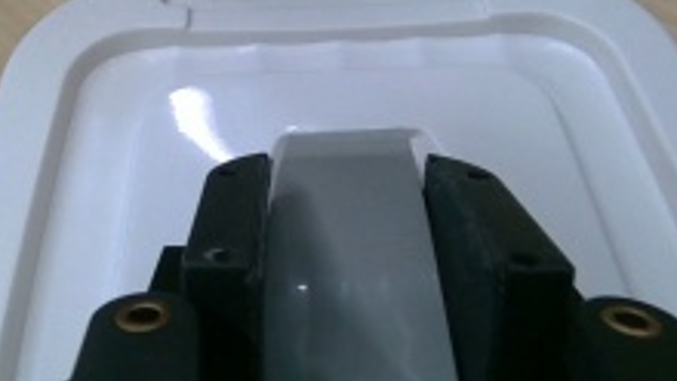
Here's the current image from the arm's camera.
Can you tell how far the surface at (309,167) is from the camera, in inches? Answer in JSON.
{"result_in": 3.9}

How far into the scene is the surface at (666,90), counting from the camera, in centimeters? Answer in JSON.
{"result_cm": 15.7}

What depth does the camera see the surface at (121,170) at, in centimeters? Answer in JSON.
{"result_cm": 14.3}

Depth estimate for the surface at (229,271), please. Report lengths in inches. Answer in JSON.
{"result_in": 2.8}

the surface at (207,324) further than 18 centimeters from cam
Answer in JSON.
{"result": false}

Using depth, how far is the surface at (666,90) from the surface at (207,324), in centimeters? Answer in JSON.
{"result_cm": 12.8}

